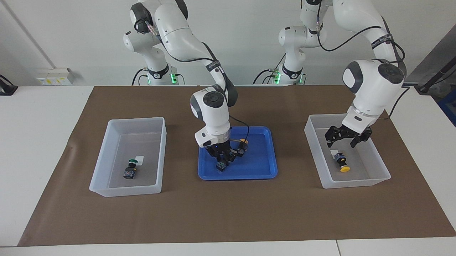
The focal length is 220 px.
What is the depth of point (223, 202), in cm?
86.0
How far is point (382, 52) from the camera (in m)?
0.710
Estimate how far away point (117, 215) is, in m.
0.825
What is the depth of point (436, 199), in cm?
89.6
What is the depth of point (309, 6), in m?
0.965
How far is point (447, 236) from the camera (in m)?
0.813
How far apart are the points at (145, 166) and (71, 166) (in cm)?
31.2
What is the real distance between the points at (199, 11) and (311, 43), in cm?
82.8
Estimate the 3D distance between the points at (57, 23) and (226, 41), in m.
1.199
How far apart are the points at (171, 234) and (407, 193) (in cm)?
96.2
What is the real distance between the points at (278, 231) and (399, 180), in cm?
58.5
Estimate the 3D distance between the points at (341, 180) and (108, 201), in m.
0.948
